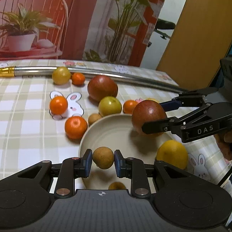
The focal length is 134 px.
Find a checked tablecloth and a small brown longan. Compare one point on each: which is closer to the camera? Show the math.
Checked tablecloth: at (7, 124), depth ≈ 20.2 cm
Small brown longan: at (103, 157), depth ≈ 14.4 cm
Compare the depths: 14.4 < 20.2
Answer: small brown longan
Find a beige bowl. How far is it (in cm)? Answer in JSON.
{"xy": [114, 128], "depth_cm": 24.8}
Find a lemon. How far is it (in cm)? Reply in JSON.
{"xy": [172, 153], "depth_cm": 18.8}
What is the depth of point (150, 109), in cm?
20.2
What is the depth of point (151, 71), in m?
0.60
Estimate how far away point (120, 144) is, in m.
0.23
